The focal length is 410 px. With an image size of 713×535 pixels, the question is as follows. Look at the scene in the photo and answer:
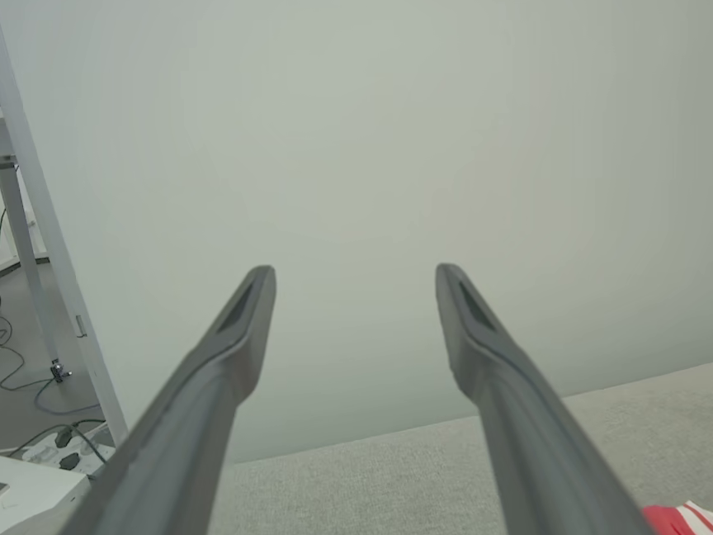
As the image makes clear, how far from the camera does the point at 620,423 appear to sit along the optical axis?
1.297 ft

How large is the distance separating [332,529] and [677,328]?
2.254ft

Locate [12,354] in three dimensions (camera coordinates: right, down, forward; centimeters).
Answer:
(-115.8, 29.6, 129.5)

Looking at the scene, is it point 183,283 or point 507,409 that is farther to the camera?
point 183,283

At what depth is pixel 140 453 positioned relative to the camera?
0.060 metres

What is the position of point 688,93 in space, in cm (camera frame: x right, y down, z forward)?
(47.1, -24.6, 56.2)

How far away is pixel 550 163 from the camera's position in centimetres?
55.9

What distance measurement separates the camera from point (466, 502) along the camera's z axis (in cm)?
32.2

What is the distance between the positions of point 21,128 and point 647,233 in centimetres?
86.8

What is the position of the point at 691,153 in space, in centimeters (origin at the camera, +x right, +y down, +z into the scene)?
(49.5, -16.8, 59.2)

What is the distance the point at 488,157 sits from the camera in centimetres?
54.2

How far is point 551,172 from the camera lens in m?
0.563

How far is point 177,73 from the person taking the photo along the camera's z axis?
0.456 m

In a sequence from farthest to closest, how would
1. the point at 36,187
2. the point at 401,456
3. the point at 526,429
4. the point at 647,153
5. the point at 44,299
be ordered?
the point at 44,299 > the point at 647,153 > the point at 36,187 > the point at 401,456 > the point at 526,429

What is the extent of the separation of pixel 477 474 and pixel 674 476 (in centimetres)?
15.5

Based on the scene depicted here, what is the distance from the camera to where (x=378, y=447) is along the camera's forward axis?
394mm

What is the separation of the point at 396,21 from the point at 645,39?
1.128 ft

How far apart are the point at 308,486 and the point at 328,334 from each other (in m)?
0.257

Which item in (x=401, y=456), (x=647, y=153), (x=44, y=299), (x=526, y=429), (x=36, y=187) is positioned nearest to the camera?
(x=526, y=429)

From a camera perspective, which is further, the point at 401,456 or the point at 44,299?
the point at 44,299

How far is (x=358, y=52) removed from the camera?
1.572 feet

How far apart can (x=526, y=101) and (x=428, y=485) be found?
0.471 metres

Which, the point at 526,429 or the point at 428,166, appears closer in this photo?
the point at 526,429
